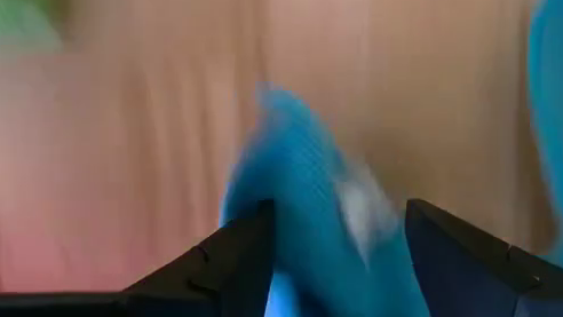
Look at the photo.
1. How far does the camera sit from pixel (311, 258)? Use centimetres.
about 12.1 centimetres
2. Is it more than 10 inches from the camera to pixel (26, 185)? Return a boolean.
false
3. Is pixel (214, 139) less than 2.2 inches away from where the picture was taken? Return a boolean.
false
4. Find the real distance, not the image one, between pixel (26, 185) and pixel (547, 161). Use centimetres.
about 17.4 centimetres
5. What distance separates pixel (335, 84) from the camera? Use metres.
about 0.118 metres
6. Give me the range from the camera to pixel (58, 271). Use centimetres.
about 13.4 centimetres
